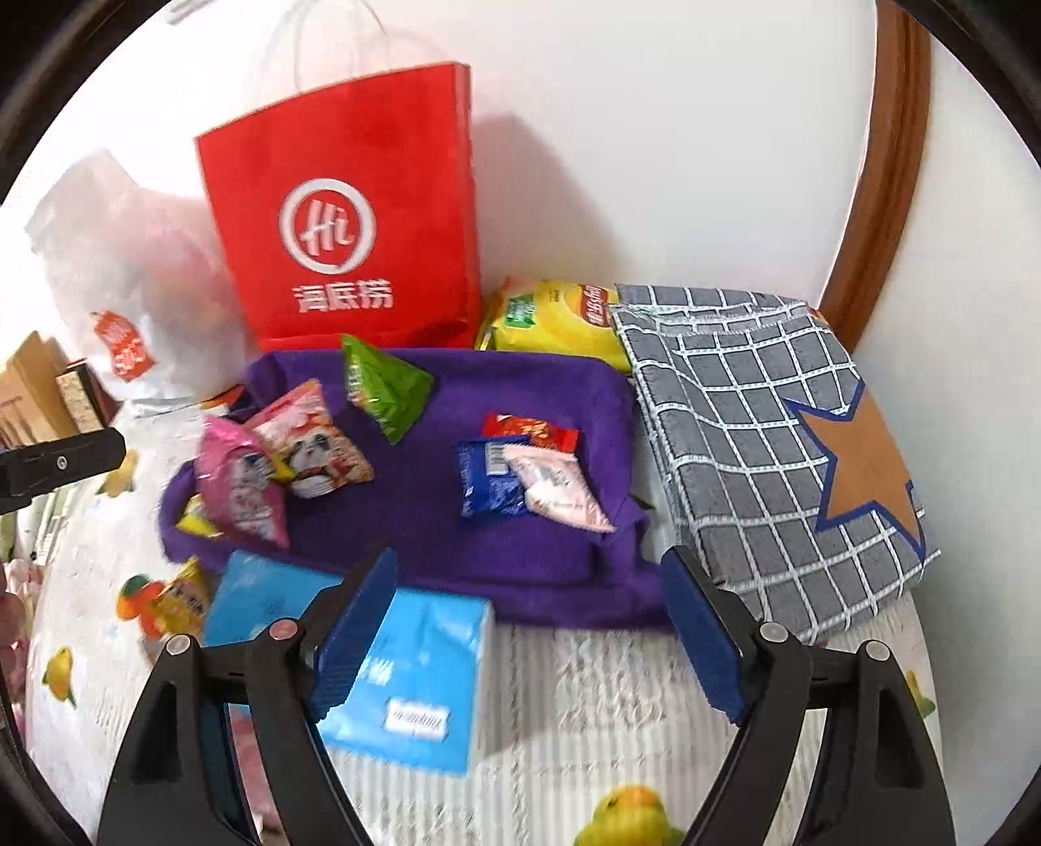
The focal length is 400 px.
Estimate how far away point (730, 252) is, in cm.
39.0
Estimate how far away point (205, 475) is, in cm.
20.5
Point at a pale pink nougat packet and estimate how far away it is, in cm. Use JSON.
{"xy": [551, 477], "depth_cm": 23.4}
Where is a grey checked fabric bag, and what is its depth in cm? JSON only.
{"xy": [789, 489], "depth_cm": 25.9}
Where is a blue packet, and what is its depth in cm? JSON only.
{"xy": [493, 489], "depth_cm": 25.5}
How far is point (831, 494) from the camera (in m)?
0.26
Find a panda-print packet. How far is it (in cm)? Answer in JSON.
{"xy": [298, 427], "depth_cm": 25.3}
